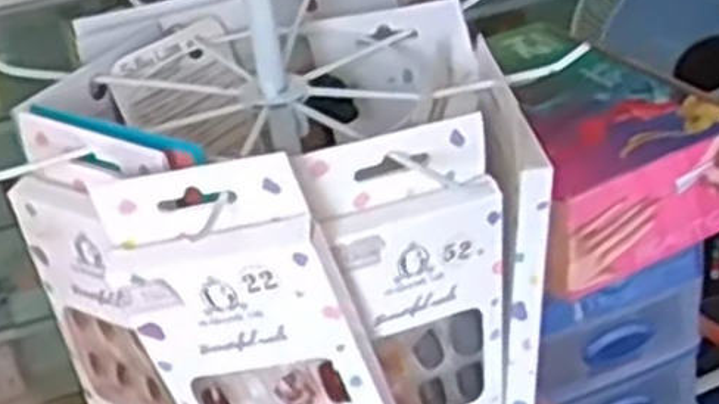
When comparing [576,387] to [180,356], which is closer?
[180,356]

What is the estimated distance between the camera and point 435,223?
375 mm

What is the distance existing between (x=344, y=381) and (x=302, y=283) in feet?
0.138

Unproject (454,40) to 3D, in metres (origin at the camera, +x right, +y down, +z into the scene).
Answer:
(0.038, -0.065, 0.446)

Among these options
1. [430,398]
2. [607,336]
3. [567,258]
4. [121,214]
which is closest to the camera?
[121,214]

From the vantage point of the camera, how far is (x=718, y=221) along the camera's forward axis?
63.6cm

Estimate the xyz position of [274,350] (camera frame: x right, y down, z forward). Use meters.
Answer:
(-0.027, 0.048, 0.368)

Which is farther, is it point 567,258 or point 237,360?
point 567,258

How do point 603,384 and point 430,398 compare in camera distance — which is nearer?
point 430,398

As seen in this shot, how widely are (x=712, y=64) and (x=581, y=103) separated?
726 millimetres

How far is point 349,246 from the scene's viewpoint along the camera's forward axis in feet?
1.212

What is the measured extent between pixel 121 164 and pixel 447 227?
10.9 centimetres

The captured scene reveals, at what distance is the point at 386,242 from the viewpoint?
1.220 feet

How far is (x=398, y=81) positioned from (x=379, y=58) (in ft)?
0.041

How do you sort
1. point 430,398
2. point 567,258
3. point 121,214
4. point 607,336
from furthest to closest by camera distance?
point 607,336 → point 567,258 → point 430,398 → point 121,214

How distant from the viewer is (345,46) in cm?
46.0

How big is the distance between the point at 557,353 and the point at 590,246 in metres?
0.095

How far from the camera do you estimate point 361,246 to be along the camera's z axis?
37.1 centimetres

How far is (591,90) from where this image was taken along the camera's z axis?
2.262ft

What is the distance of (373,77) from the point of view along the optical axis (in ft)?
1.527

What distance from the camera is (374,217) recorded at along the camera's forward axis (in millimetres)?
369

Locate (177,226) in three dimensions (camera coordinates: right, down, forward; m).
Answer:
(-0.056, 0.008, 0.355)

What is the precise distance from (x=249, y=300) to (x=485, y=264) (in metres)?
0.087
